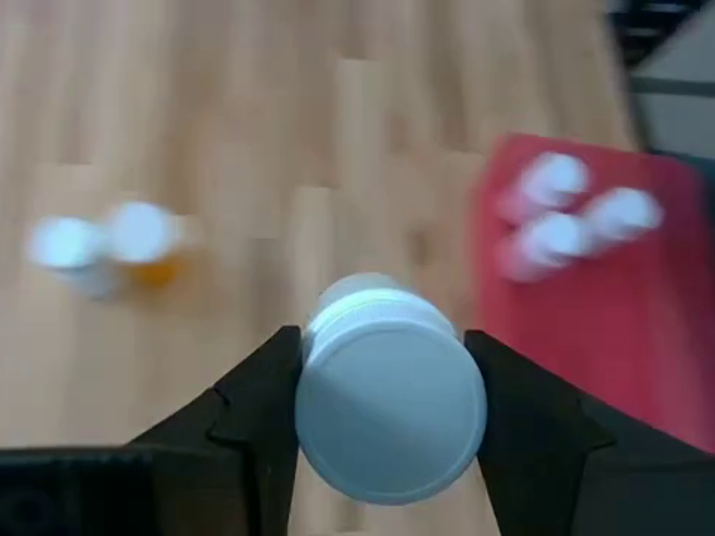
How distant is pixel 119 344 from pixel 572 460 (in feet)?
1.19

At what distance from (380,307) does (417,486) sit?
0.03 metres

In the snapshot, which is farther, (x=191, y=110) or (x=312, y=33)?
(x=312, y=33)

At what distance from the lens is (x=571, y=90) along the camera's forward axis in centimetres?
52.9

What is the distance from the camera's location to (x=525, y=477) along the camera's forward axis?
77 mm

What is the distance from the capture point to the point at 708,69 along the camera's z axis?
1.51 meters

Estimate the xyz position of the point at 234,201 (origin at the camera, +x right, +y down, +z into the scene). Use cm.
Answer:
(-10.6, -5.7, 41.5)

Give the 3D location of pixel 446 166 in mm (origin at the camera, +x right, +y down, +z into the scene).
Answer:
(85, -98, 467)

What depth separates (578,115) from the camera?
1.703 ft

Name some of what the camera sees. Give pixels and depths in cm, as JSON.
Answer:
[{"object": "white-capped pill bottle", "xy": [389, 405], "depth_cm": 8.8}]

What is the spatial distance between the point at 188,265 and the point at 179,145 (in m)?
0.11

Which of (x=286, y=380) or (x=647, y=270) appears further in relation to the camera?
(x=647, y=270)

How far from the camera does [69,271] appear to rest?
310mm

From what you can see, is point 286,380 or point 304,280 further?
point 304,280

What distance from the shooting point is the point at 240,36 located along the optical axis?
1.546ft

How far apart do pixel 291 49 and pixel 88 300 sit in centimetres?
30.1

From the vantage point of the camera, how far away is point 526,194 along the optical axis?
42.6cm

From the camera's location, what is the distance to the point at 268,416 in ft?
0.23
